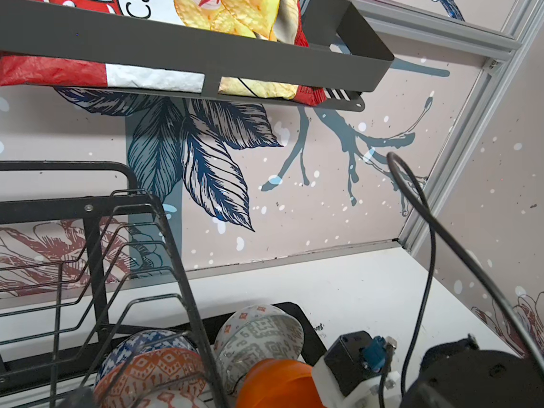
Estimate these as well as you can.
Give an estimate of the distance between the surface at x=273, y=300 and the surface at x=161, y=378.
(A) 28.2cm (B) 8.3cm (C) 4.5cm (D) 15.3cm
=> (A) 28.2cm
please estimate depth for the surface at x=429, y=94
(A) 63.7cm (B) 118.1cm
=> (A) 63.7cm
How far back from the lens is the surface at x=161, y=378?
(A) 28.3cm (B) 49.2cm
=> (A) 28.3cm
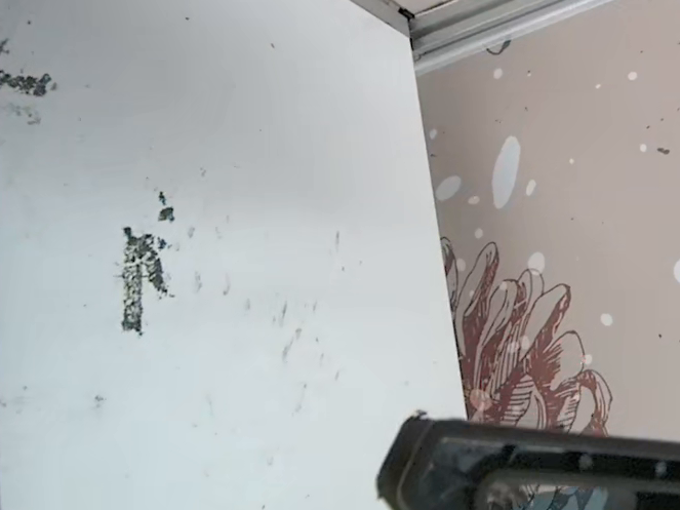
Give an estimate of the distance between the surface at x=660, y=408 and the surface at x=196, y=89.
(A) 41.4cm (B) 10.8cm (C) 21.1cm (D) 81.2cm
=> (A) 41.4cm
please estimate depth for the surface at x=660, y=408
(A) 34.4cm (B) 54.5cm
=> (B) 54.5cm
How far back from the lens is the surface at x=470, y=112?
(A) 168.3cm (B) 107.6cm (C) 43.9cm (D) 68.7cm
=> (D) 68.7cm
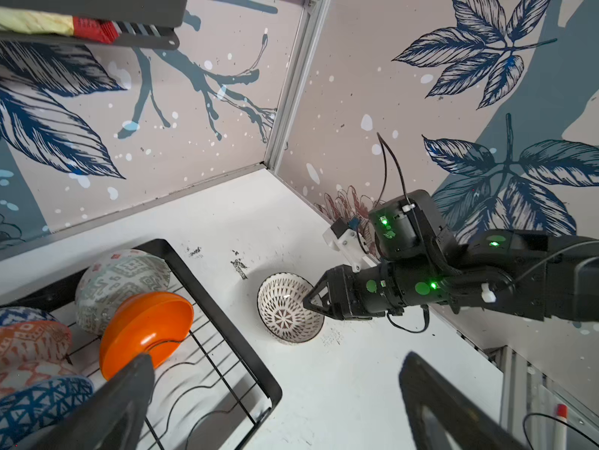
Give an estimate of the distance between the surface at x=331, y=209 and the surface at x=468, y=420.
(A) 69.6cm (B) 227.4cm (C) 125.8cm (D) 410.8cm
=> (A) 69.6cm
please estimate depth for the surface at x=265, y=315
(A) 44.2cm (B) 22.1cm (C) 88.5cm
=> (A) 44.2cm
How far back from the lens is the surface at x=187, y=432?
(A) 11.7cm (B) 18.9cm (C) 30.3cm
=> (C) 30.3cm
